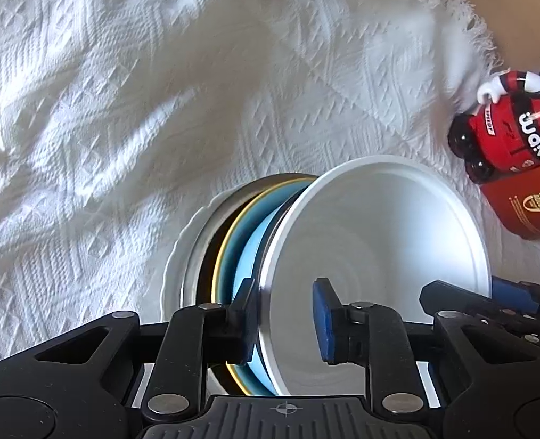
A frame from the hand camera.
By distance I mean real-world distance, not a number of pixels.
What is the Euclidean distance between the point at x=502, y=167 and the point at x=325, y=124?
24.3 centimetres
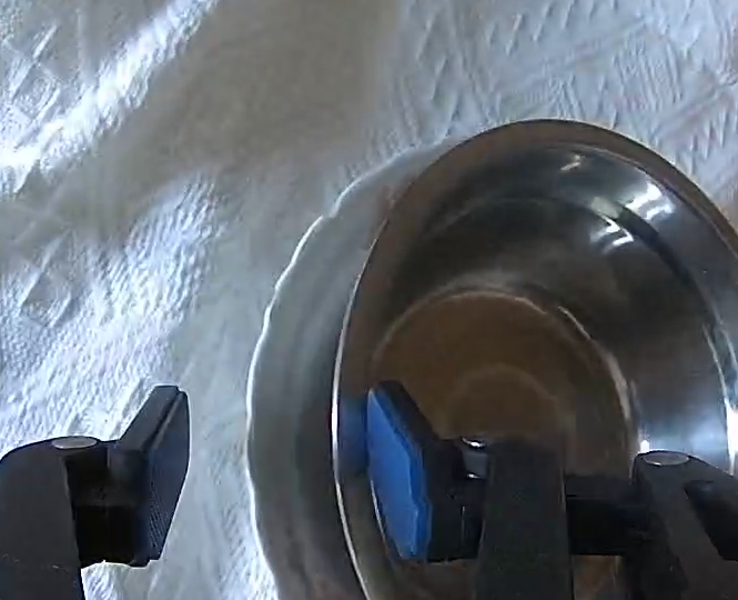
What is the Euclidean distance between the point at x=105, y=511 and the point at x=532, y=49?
26.8 centimetres
